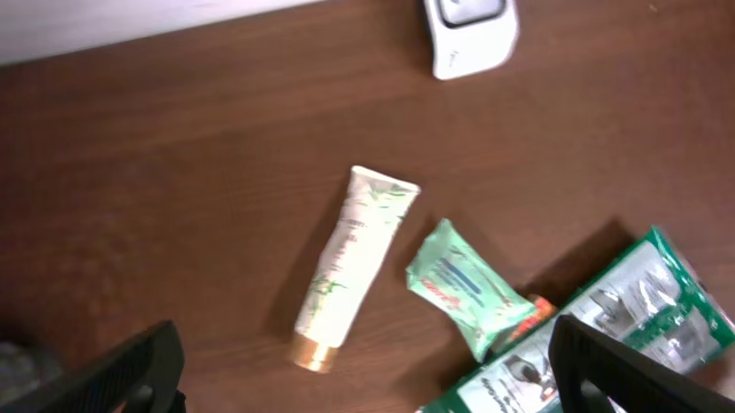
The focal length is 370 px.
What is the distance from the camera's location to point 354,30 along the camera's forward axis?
466 mm

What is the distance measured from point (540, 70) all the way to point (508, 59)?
0.04 m

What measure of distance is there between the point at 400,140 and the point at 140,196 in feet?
1.02

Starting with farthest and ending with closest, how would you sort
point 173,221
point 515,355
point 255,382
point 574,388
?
point 173,221
point 255,382
point 515,355
point 574,388

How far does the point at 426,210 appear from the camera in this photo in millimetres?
420

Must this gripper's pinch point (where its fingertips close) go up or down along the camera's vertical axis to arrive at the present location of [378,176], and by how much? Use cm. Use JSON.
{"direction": "up", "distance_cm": 6.9}

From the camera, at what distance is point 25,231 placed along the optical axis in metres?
0.43

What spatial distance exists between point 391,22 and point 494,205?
0.26 metres

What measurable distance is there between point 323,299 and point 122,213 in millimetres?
266

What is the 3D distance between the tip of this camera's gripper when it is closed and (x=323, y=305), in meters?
0.28

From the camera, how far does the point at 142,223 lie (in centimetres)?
43.0

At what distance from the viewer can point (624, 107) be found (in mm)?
435

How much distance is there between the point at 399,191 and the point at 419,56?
177 mm

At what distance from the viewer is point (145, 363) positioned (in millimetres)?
82

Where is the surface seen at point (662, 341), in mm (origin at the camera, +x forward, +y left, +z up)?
(365, -290, -133)

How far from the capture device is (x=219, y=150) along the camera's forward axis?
1.453 ft

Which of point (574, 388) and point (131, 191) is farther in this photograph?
point (131, 191)

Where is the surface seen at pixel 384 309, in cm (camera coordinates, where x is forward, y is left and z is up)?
(40.2, -1.6, -10.9)

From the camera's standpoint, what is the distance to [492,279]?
1.222 feet

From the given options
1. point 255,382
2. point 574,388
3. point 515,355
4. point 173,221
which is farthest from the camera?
point 173,221

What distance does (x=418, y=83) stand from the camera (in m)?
0.45

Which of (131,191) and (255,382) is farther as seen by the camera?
(131,191)

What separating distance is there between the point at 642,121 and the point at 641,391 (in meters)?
0.48

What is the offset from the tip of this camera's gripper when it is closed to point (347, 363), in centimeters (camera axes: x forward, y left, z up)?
(29.8, 2.2, -13.1)

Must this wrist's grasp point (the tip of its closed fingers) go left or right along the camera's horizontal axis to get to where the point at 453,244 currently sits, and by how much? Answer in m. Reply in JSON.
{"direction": "right", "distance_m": 0.087}

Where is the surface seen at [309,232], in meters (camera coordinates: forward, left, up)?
(0.421, 0.067, -0.028)
